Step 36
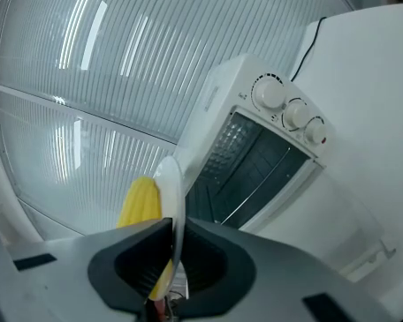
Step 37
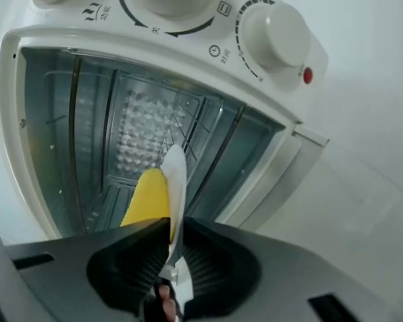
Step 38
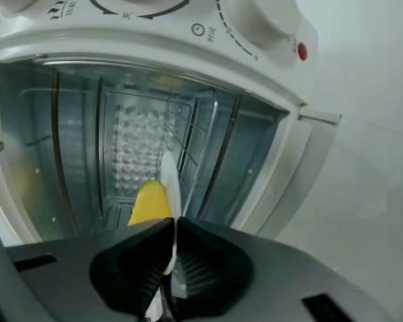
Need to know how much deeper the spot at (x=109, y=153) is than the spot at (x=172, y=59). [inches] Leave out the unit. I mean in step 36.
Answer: 5.0
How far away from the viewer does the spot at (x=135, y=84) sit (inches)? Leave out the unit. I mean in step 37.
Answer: 9.6
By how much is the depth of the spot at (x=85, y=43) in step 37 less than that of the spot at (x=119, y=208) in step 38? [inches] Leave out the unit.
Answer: 11.2
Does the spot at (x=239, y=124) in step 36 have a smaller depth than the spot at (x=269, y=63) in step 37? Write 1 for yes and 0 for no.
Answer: 0
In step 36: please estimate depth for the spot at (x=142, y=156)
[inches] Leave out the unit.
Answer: 19.8
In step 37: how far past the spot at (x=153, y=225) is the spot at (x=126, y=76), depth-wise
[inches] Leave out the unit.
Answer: 5.5
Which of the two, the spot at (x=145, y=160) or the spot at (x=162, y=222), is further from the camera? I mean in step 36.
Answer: spot at (x=145, y=160)
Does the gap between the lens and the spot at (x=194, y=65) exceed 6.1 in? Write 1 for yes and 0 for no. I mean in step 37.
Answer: 0
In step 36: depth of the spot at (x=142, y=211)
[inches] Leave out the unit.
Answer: 5.0
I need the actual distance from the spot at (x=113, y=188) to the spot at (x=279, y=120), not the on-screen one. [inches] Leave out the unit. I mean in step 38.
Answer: 15.3
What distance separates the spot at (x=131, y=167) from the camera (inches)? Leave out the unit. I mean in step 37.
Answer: 13.9
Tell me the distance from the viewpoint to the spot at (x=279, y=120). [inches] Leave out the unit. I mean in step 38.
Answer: 4.2
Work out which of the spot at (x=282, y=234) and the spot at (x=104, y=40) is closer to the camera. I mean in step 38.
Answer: spot at (x=104, y=40)
